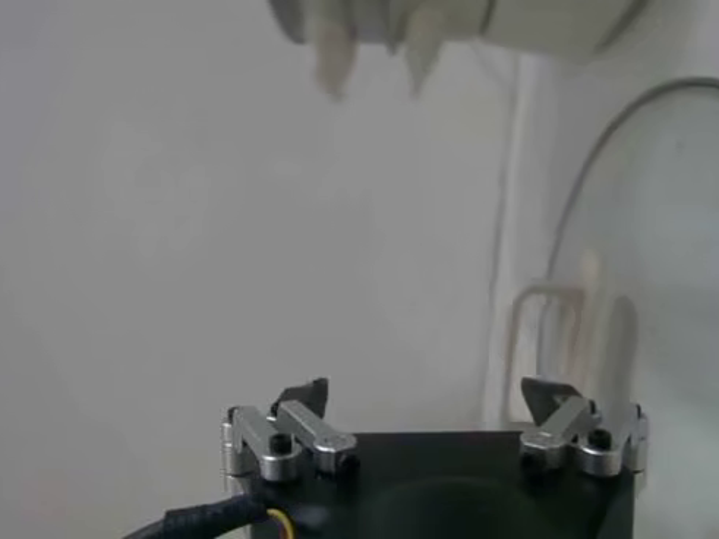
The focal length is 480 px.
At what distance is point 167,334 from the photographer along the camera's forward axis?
69.7 cm

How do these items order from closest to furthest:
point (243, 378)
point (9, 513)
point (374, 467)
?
point (374, 467) < point (243, 378) < point (9, 513)

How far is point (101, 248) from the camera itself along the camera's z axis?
69.2 cm

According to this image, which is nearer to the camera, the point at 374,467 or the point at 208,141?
the point at 374,467

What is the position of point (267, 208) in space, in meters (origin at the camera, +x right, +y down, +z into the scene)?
(-0.122, -0.082, 0.661)

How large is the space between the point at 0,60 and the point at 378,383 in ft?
2.144

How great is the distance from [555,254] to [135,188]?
0.559 m

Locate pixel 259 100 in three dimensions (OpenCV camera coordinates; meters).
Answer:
(-0.129, -0.221, 0.643)

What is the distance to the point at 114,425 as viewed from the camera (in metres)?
0.724

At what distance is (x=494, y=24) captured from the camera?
28.4 cm

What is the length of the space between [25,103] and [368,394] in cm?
60.1

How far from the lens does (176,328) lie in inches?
27.37

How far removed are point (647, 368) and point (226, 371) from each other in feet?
1.902

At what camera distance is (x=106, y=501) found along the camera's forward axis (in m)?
0.740

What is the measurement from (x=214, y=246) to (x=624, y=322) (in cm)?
55.2

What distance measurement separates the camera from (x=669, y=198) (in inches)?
8.79

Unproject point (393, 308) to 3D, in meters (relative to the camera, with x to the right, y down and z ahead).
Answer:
(0.047, 0.053, 0.657)

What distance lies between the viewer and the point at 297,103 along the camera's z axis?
0.639 meters

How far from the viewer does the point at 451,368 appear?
654mm

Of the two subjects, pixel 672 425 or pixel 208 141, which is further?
pixel 208 141

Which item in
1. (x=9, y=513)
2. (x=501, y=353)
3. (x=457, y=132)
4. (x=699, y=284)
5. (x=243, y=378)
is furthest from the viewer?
(x=9, y=513)

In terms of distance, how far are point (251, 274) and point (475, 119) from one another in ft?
1.196

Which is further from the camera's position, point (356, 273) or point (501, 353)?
point (356, 273)
